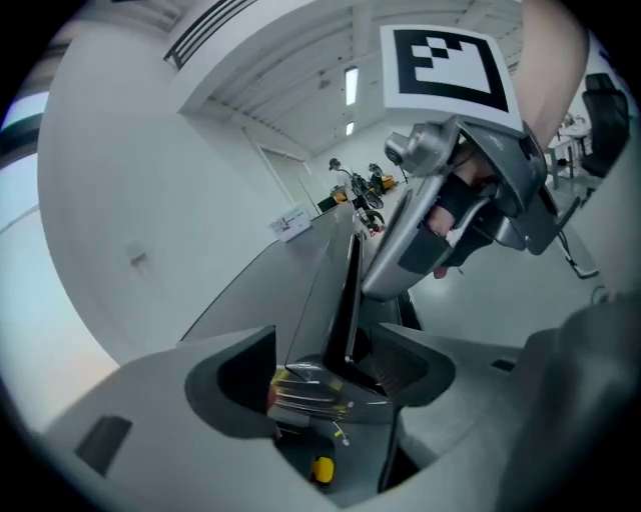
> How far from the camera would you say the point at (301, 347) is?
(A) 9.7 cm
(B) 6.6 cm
A
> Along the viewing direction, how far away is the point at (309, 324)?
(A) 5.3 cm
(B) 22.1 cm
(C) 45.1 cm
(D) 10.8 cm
D
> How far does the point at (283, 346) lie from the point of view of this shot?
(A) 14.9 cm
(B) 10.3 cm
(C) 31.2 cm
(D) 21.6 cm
B
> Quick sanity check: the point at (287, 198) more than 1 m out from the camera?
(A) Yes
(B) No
A
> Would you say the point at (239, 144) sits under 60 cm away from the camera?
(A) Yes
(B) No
B
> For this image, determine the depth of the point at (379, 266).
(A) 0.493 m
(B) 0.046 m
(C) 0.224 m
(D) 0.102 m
D
